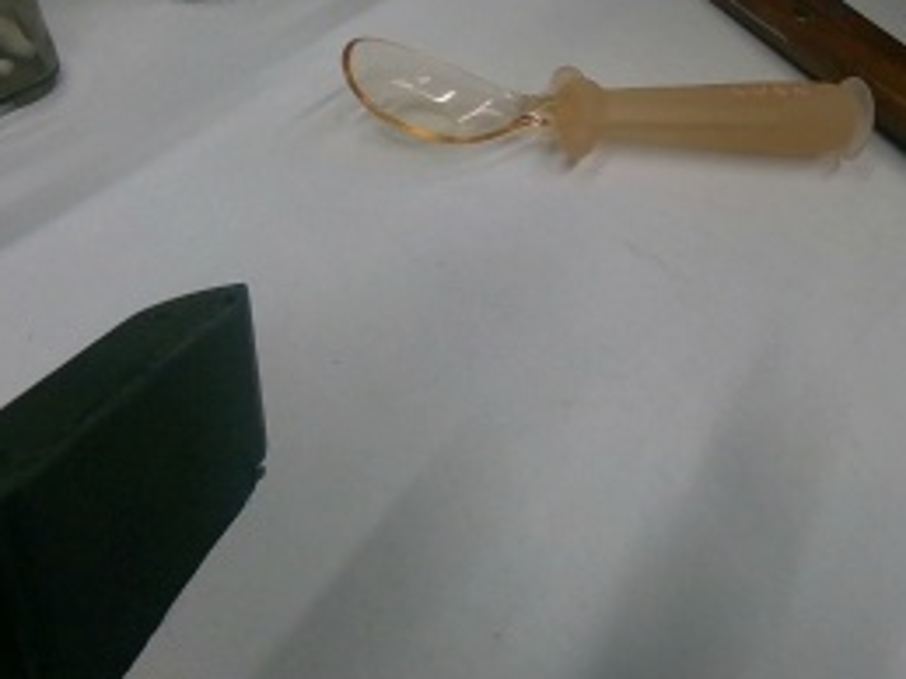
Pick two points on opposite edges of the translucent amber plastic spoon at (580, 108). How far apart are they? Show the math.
Real span ≈ 12.7 cm
Endpoints: (355, 90), (867, 131)
Span in the image = √((867 − 355)² + (131 − 90)²) = 514 px
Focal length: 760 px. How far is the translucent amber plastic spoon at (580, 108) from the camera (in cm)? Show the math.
Distance from the camera = focal length × real span / span in the image = 760 × 12.7 / 514 = 18.8 cm
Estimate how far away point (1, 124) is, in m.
0.16
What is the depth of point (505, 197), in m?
0.17
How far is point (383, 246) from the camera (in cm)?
15.6
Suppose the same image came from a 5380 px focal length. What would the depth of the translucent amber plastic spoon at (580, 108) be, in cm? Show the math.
Distance from the camera = focal length × real span / span in the image = 5380 × 12.7 / 514 = 132.9 cm
